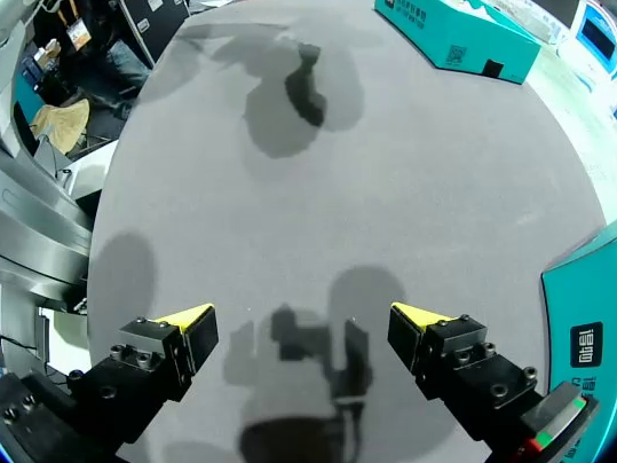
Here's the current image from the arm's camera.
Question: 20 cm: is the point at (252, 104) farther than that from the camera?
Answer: Yep

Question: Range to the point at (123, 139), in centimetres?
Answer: Somewhere near 32.5 cm.

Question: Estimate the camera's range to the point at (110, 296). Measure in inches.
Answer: The depth is 9.0 in.

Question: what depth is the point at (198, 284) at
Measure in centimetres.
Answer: Depth: 23.2 cm.

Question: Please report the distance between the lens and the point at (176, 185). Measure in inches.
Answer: About 10.9 in from the camera.

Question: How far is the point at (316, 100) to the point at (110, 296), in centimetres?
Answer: They're about 39.4 cm apart.

